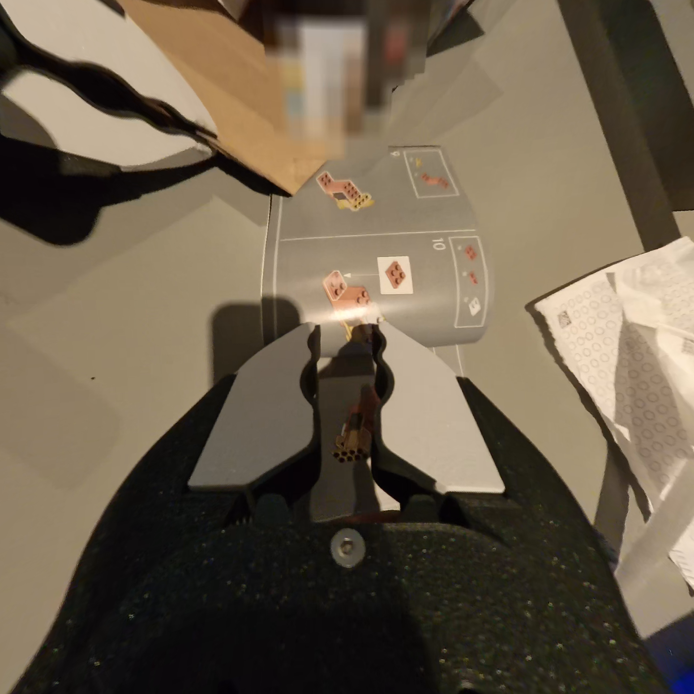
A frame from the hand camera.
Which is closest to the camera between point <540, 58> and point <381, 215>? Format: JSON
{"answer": "point <381, 215>"}
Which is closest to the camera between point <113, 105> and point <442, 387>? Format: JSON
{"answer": "point <442, 387>"}
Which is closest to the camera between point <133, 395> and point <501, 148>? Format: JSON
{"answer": "point <133, 395>"}
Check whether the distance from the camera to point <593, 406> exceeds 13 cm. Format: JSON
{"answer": true}
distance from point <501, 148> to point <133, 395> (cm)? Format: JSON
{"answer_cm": 32.3}
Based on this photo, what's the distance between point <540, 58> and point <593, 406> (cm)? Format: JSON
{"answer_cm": 31.7}
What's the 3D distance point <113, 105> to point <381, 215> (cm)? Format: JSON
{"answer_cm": 16.3}
